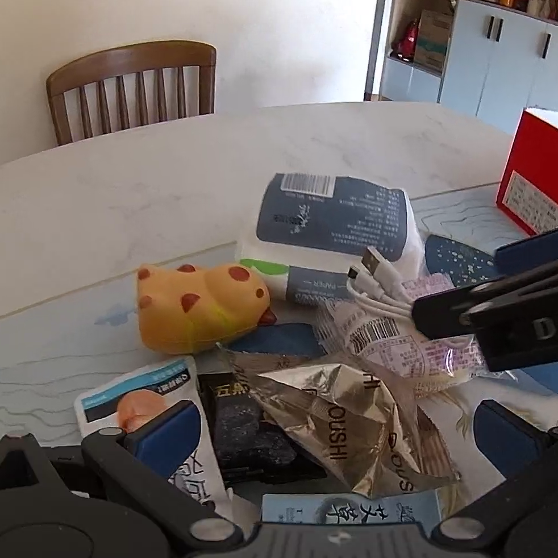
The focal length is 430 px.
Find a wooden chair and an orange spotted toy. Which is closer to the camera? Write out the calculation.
Wooden chair: at (132, 60), depth ≈ 84.1 cm
Orange spotted toy: at (199, 306), depth ≈ 20.6 cm
Comparison: 20.6 < 84.1
Closer: orange spotted toy
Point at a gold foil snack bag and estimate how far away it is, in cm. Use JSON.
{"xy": [336, 413], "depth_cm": 13.9}
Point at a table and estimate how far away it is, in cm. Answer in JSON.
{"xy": [116, 190], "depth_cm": 36.2}
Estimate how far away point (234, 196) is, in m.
0.367
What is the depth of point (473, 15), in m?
1.986
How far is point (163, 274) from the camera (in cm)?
21.3
